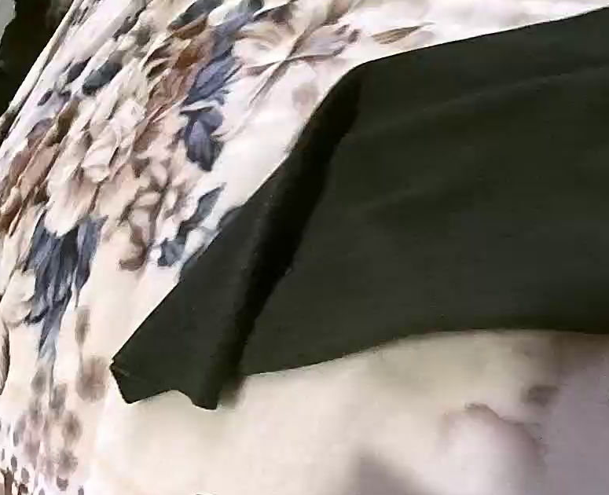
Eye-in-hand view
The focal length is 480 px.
> When you look at this picture and think about how far things are from the camera, which would you say is nearer, the spot at <453, 104> or the spot at <406, 405>?
The spot at <406, 405>
> If I'm looking through this camera, how far away is the spot at <410, 428>, in centimeters?
15.9 cm
> Determine whether the spot at <130, 482> is positioned at a distance of less than 40 cm from the camera.
Yes
> Guess how far the spot at <234, 167> is from the lens. In centimeters, please.
25.4 cm
> How far does the spot at <67, 135> lie from the point of view of this shot, in centimeters?
40.1 cm
> What distance separates the spot at <151, 258> from the camera, in centimeters?
26.0 cm
> If you stretched a string from the spot at <406, 405> straight to the spot at <453, 104>, how long would it be, in centimeters?
13.2 cm
> How long would a straight line from the spot at <234, 167> to the spot at <151, 258> be, in centimeters?
6.7 cm
